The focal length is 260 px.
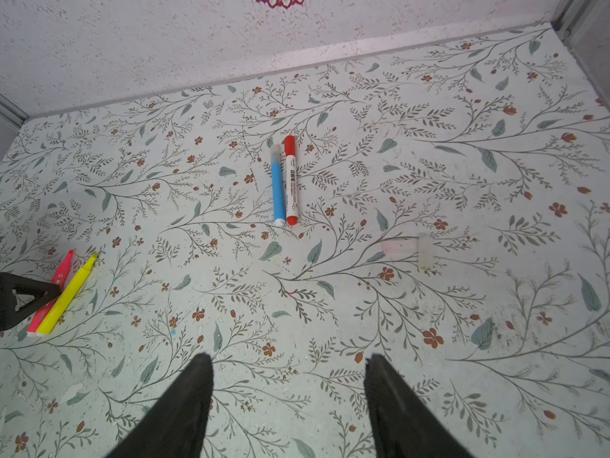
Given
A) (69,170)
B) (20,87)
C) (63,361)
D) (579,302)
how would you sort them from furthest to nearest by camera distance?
(20,87) > (69,170) > (63,361) > (579,302)

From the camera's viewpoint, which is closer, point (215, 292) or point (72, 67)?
point (215, 292)

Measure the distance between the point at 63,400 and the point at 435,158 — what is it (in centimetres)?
57.5

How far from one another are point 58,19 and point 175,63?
206mm

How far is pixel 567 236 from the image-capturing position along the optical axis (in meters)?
0.302

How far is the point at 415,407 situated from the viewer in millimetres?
71

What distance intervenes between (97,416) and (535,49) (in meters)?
0.780

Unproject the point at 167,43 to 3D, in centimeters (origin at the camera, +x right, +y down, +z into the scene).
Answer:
(-27.7, -34.7, 48.7)

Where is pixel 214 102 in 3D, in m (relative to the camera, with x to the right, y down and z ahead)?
(-0.182, -0.234, 0.491)

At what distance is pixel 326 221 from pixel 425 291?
5.59 inches

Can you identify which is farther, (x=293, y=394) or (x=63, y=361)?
(x=63, y=361)

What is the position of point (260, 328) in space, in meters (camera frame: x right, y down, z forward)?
(-0.056, 0.113, 0.311)

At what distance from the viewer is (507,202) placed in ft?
1.074

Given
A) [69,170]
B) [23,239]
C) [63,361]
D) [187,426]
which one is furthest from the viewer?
[69,170]

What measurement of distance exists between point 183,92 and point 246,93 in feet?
0.486

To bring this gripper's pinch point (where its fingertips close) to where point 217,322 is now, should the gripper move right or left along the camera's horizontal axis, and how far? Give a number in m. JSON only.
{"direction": "left", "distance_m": 0.105}

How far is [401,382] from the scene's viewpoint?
0.080 m

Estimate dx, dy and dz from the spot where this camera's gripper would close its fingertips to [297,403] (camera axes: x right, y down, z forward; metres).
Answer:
(-0.002, 0.125, 0.181)

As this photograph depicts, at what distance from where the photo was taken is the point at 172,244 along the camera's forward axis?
1.236ft

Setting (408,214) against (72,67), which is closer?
(408,214)

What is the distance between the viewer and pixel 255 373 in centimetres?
29.3

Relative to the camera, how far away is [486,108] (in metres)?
0.386

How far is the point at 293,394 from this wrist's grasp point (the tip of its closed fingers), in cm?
21.9

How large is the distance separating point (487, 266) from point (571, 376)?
0.108 m

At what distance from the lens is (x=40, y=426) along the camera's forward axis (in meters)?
0.303

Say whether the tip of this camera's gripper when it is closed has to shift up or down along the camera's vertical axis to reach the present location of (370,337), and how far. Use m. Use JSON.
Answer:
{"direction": "down", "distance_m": 0.064}

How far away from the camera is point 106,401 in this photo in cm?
30.4
